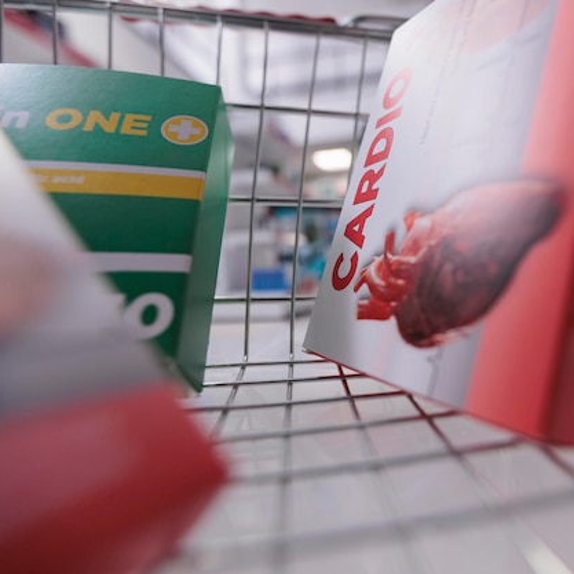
* **width of the basket metal rod at (253, 187) in scene:** 0.3 centimetres
* **longest extent of the basket metal rod at (253, 187):** 18.0 centimetres
